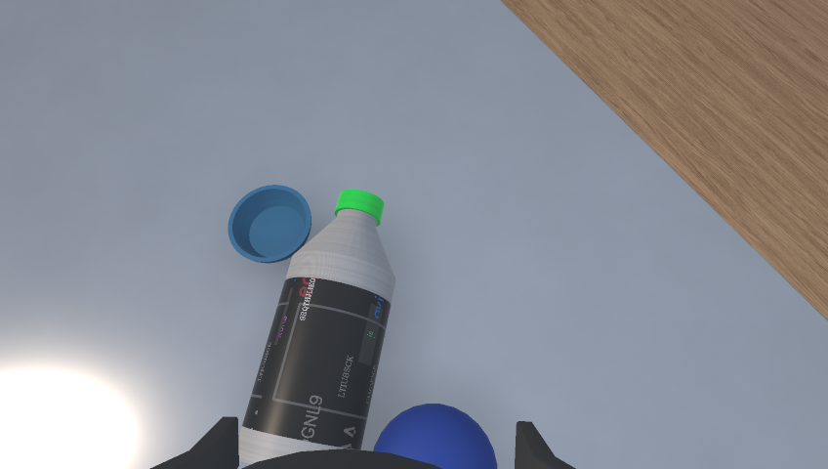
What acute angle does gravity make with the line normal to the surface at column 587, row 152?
0 degrees

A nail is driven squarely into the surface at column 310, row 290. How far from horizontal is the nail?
77 degrees

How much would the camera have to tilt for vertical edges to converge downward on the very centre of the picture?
23 degrees

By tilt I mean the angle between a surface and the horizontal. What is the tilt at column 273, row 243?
0 degrees

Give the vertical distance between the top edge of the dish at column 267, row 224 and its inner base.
0.6 inches

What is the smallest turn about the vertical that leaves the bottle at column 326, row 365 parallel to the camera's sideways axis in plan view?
79 degrees

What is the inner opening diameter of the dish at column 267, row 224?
2.0 inches

